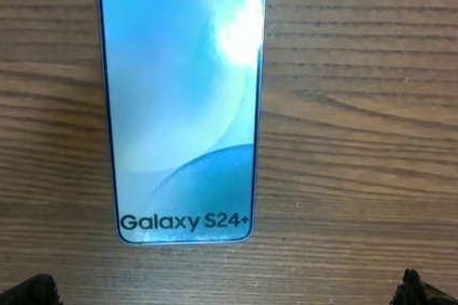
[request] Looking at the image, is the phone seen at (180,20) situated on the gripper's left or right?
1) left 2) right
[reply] 1) left
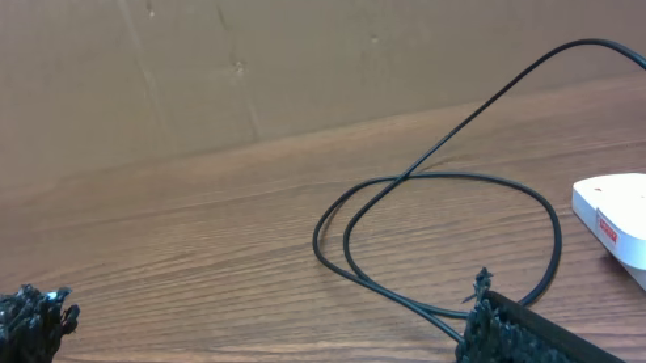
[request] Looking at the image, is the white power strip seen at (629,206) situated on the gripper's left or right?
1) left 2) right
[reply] 2) right
